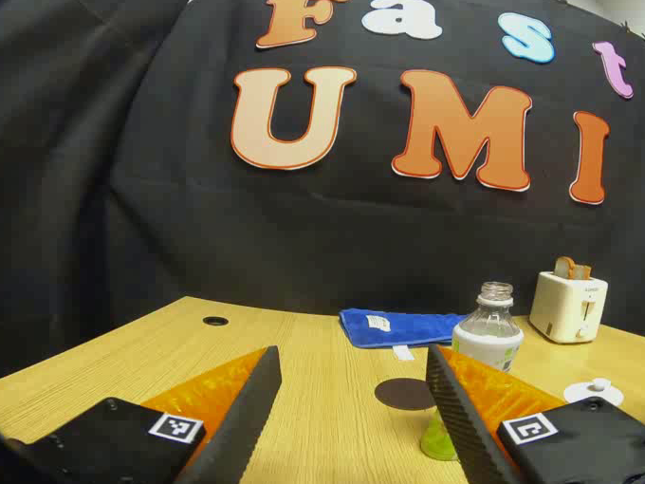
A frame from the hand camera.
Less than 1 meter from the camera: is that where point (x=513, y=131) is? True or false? True.
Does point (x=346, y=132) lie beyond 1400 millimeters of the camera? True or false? False.
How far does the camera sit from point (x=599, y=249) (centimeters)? ~55.7 centimeters.
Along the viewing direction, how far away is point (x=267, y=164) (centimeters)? ~63.3 centimeters.
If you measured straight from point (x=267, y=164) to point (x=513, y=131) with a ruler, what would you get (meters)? ~0.587 meters.
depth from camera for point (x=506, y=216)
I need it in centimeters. ~60.0 centimeters.
